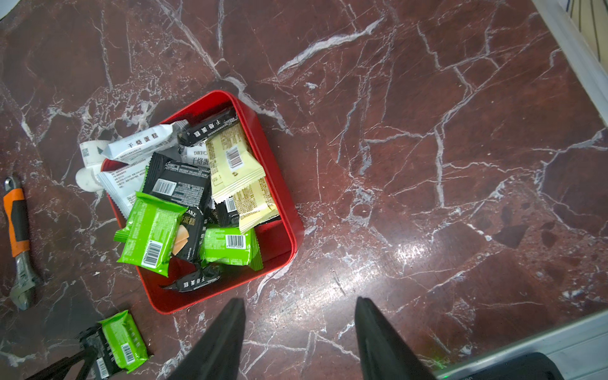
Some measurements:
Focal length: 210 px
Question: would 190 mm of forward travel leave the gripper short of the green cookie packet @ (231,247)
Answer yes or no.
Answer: No

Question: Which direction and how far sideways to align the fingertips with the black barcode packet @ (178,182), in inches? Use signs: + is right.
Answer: -5.4

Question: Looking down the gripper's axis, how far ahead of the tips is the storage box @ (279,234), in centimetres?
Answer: 15.5

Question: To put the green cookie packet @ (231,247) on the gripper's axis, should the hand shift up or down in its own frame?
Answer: down

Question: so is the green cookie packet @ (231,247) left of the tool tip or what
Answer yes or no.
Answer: Yes

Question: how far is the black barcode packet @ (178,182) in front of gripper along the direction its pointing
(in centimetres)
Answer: 15.4

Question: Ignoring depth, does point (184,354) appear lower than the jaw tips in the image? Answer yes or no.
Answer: Yes

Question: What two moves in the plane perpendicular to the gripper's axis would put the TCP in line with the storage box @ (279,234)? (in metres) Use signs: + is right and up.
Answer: (-0.026, -0.083)

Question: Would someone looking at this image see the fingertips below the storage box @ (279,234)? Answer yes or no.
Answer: Yes

